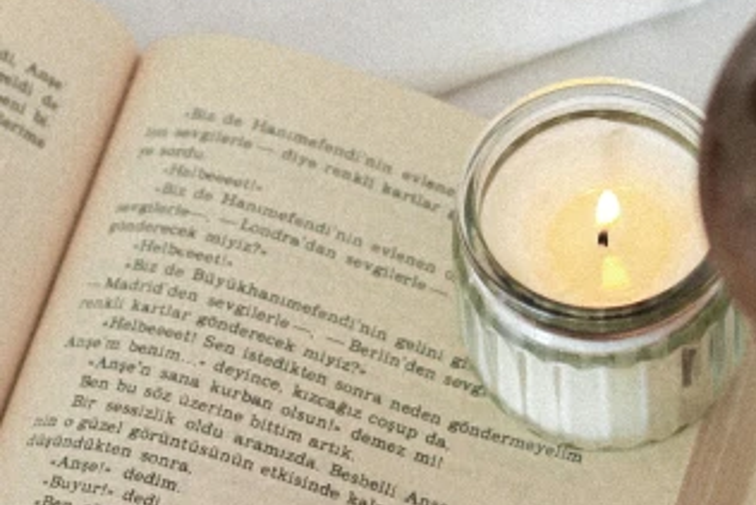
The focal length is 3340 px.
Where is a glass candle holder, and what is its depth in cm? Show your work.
Pixel: (594, 266)
Edge pixels: (565, 84), (618, 443)
Apparent size = sqrt((618 - 565)^2 + (443 - 84)^2) = 363 px
Real size: about 8.4 cm
Distance from the camera = focal length * real size / apparent size = 3340 * 8.4 / 363 = 77.3 cm
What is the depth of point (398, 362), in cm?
79.5
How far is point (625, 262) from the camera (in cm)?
77.1
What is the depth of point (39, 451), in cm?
77.2
